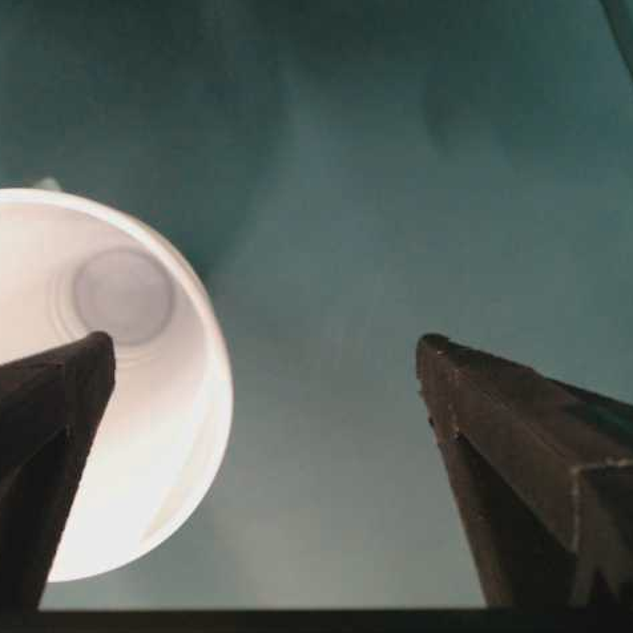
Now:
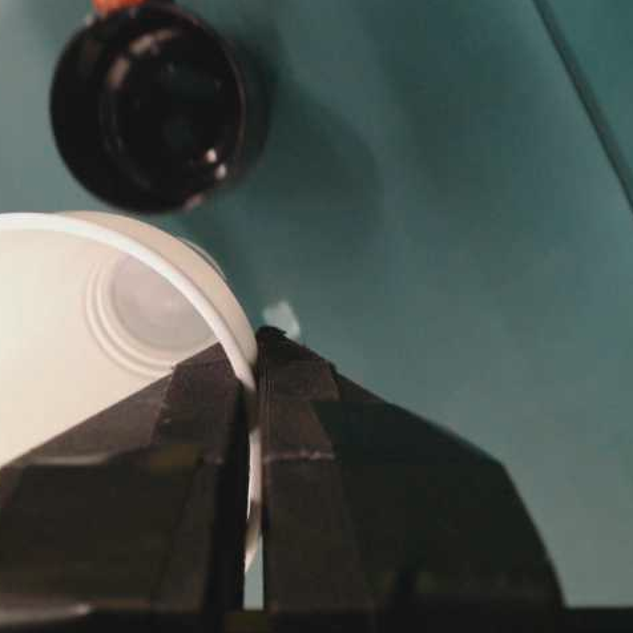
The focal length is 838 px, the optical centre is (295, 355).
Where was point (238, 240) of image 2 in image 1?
out of view
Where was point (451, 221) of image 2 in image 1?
[321, 17]
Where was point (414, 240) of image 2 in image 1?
[260, 52]
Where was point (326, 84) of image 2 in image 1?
out of view
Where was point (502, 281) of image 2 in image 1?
[409, 120]
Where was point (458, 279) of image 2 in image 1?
[336, 119]
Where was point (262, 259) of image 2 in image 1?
[11, 97]
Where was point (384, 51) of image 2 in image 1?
out of view
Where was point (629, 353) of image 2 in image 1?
[616, 235]
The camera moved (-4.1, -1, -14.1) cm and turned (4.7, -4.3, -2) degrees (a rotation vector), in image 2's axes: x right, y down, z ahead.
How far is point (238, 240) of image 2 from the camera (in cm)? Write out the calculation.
Same point in image 1: out of view, so can't triangulate
Estimated depth ≈ 36.5 cm
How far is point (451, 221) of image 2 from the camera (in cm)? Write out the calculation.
Same point in image 1: (321, 17)
Lens distortion: small
Without the rotation = (321, 17) rotated by (-4.7, 4.3, 2) degrees = (393, 95)
Disparity in y = 95 − 221 = -126 px
Pixels from centre = 95 − 355 = -260 px
Depth = (focal length × move down − pixels from centre × move ahead) / disparity = (838 × (-1) − (-260) × (-14.1)) / (-126) = (-838 − 3666) / (-126) = -4504 / (-126) = 35.7 cm
